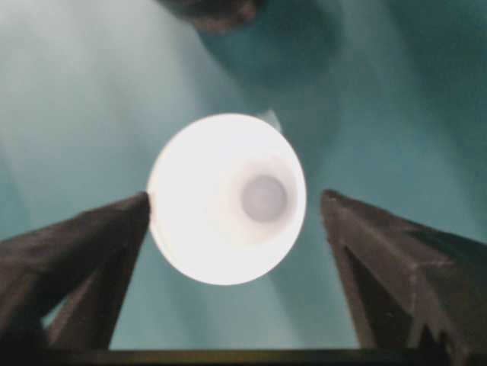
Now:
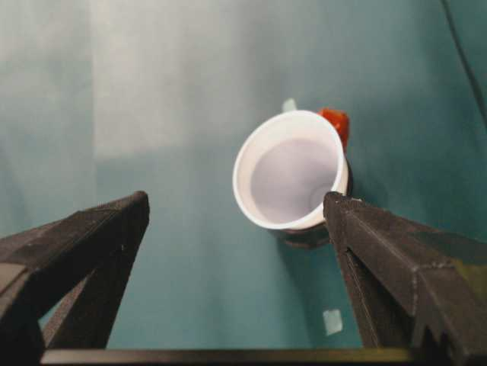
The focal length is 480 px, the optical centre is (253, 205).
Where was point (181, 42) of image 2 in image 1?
out of view
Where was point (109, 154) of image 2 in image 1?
out of view
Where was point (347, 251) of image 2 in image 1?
on the gripper
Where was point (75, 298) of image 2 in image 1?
on the gripper
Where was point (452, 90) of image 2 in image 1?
out of view
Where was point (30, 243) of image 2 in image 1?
on the gripper
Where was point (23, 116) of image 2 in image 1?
out of view
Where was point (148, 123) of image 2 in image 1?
out of view
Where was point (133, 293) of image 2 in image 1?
[52, 169]
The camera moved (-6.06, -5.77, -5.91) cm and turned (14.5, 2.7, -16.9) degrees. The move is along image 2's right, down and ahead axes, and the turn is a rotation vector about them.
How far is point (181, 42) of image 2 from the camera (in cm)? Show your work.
Match in image 1: out of view, so can't triangulate
Depth by eye ≈ 47.4 cm
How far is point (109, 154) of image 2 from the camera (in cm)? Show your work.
Match in image 1: out of view, so can't triangulate
Depth by eye ≈ 44.6 cm
